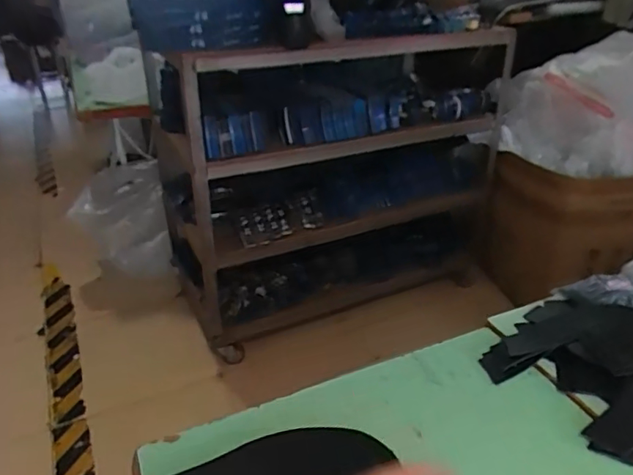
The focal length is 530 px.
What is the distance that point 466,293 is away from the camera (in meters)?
2.111

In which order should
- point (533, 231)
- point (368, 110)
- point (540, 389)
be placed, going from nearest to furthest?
point (540, 389)
point (368, 110)
point (533, 231)

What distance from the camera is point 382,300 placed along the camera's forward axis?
205.4cm

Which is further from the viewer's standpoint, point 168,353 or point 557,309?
point 168,353

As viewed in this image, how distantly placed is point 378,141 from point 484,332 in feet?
3.137

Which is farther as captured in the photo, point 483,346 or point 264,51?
point 264,51

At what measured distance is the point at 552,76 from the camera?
1.840m

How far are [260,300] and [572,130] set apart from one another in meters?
1.204

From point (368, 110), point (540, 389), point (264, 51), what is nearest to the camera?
point (540, 389)

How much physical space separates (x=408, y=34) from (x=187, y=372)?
49.38 inches

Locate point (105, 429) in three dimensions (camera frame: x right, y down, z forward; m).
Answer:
(-0.602, 0.551, 1.559)

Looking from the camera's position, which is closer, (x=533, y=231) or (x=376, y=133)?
(x=376, y=133)

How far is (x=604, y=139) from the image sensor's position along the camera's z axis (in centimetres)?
168.1

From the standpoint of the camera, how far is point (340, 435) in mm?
627

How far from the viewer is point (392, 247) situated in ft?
6.532

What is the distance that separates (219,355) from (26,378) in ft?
2.013

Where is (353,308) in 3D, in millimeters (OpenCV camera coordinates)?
(142, 269, 2011)

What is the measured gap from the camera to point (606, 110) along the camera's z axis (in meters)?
1.704

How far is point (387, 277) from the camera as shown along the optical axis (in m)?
2.031

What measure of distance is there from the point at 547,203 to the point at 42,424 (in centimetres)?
175.6

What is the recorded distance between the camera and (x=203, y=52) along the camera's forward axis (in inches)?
49.77

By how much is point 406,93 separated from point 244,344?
3.493 feet

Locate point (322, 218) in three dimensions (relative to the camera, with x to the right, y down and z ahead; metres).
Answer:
(0.022, -0.063, 1.783)
